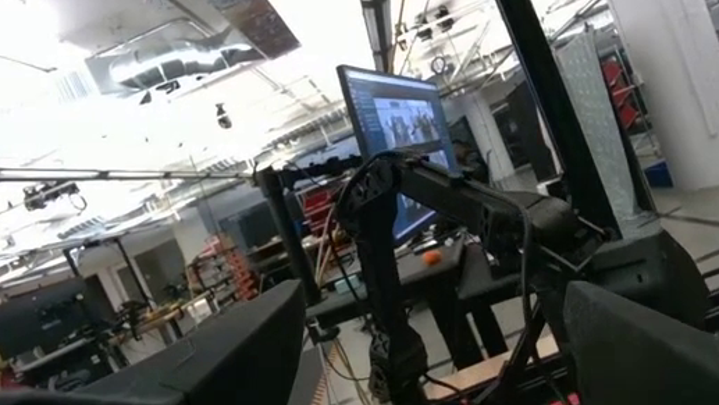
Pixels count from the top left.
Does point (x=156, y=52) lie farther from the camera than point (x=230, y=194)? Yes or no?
No.

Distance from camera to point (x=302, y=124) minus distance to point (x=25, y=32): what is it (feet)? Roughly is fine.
6 ft.

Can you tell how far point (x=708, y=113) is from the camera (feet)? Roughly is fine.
11 ft.

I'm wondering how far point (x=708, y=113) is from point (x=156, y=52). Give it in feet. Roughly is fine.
15 ft.

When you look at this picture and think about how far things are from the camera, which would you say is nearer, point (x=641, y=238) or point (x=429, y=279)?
Point (x=641, y=238).

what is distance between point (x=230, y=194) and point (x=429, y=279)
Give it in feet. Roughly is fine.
14 ft.

